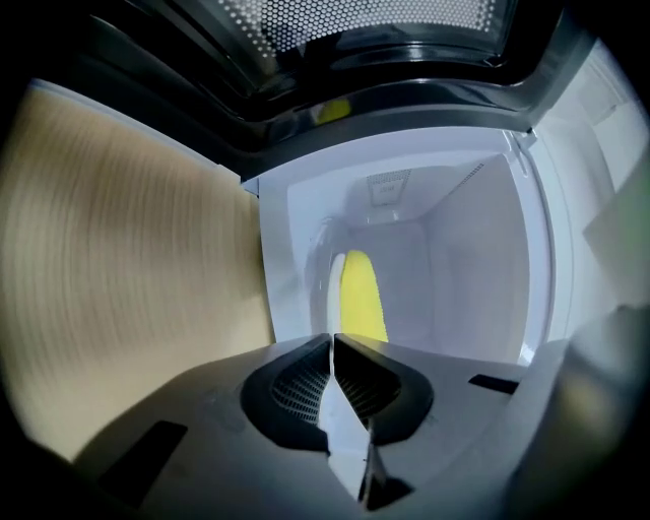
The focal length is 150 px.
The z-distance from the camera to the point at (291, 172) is 9.8cm.
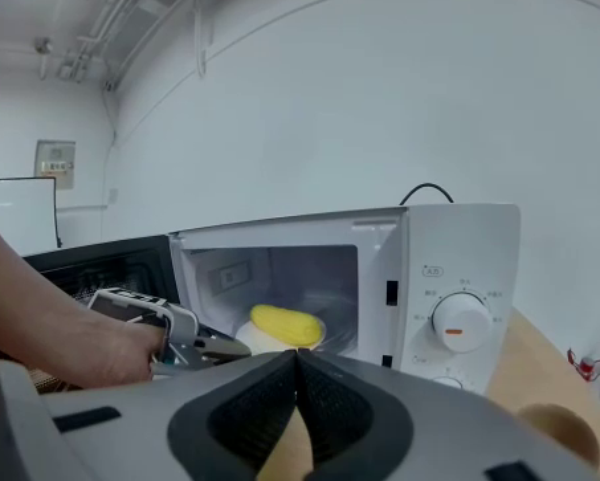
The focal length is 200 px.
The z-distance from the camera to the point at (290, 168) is 73.3cm.
